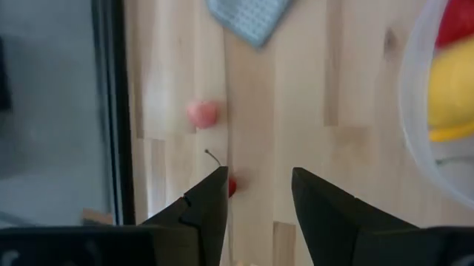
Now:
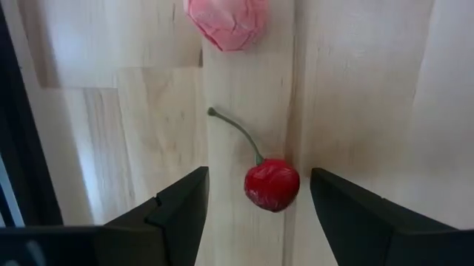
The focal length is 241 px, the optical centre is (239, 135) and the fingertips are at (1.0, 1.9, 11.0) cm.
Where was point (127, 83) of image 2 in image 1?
[168, 140]
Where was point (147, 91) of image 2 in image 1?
[175, 144]
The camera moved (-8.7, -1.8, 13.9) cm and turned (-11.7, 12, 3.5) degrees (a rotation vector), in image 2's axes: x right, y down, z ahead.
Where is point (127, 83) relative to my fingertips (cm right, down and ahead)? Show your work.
Same point in image 1: (168, 140)
Lens distortion: small
Without the rotation = (168, 140) rotated by (11.7, -12, -3.5) degrees = (106, 95)
Disparity in x = 106 - 127 = -21 px
Pixels from centre = 106 - 239 = -133 px
Depth = (focal length × move right - pixels from centre × move ahead) / disparity = (241 × (-8.7) - (-133) × 13.9) / (-21) = (-2096.7 - (-1848.7)) / (-21) = -248 / (-21) = 11.8 cm
Right of the camera = (x - centre x) × depth / focal length = (127 - 239) × 11.8 / 241 = -5.5 cm
Down from the camera = (y - centre y) × depth / focal length = (83 - 135) × 11.8 / 241 = -2.5 cm
Offset = (right, down, depth) - fingertips = (-5.5, -2.5, 11.8) - (1.0, 1.9, 11.0) = (-6.5, -4.4, 0.8) cm
Between the fingers? no
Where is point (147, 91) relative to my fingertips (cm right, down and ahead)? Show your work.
Same point in image 1: (175, 144)
Lens distortion: small
Without the rotation = (175, 144) rotated by (11.7, -12, -3.5) degrees = (115, 99)
Disparity in x = 115 - 147 = -32 px
Pixels from centre = 115 - 239 = -124 px
Depth = (focal length × move right - pixels from centre × move ahead) / disparity = (241 × (-8.7) - (-124) × 13.9) / (-32) = (-2096.7 - (-1723.6)) / (-32) = -373.1 / (-32) = 11.7 cm
Right of the camera = (x - centre x) × depth / focal length = (147 - 239) × 11.7 / 241 = -4.5 cm
Down from the camera = (y - centre y) × depth / focal length = (91 - 135) × 11.7 / 241 = -2.1 cm
Offset = (right, down, depth) - fingertips = (-4.5, -2.1, 11.7) - (1.0, 1.9, 11.0) = (-5.5, -4.0, 0.7) cm
Between the fingers? no
